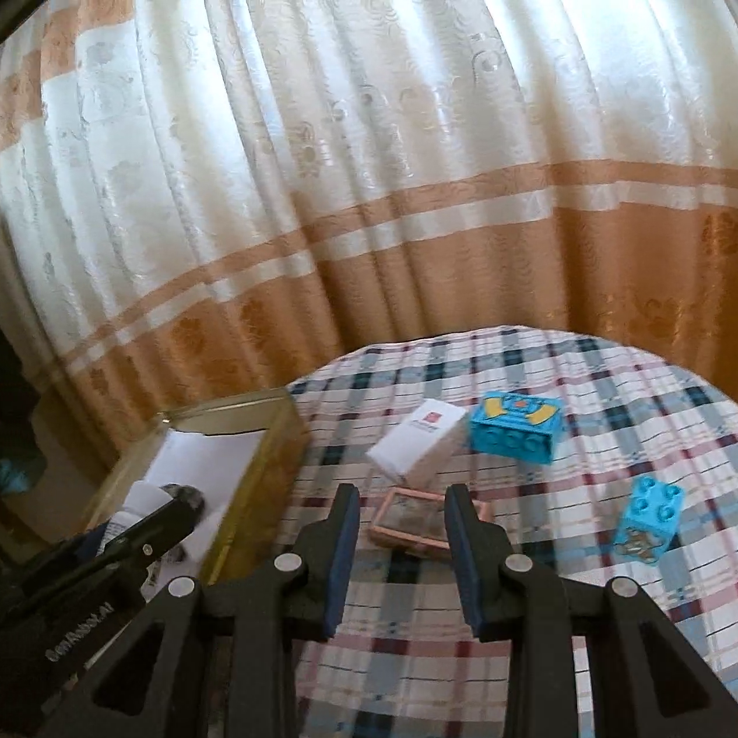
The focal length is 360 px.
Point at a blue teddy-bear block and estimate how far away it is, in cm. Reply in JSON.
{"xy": [513, 424], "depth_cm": 24.1}
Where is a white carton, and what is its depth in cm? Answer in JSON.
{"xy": [413, 453], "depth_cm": 25.5}
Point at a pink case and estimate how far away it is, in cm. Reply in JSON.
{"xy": [419, 540], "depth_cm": 20.3}
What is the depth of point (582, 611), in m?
0.06
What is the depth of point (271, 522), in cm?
24.7
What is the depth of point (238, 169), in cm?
44.4
